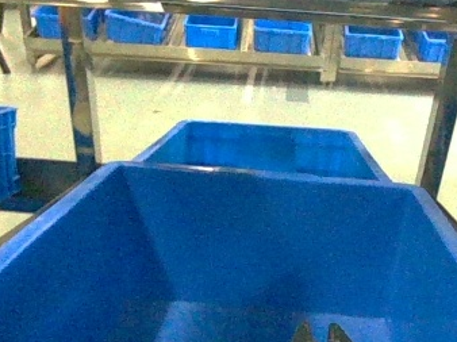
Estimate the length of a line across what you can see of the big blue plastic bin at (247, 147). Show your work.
Actual size ≈ 33.0 cm
Endpoints: (157, 141), (370, 156)
Size in pixels = sqrt((370 - 157)^2 + (156 - 141)^2) = 214 px
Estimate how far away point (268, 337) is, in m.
0.61
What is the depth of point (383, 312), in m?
0.65
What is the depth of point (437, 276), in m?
0.47
